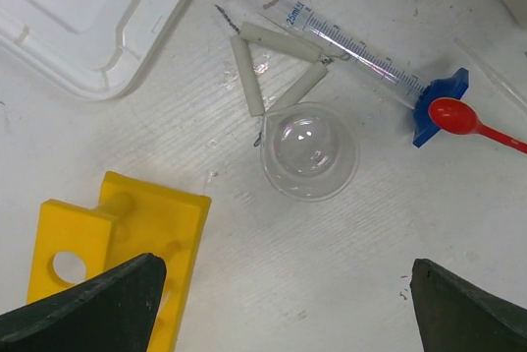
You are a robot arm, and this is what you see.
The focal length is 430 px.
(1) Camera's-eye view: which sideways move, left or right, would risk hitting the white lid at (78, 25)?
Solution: left
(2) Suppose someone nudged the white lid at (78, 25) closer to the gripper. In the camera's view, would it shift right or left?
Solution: right
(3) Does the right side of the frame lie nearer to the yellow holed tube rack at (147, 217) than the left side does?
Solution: no
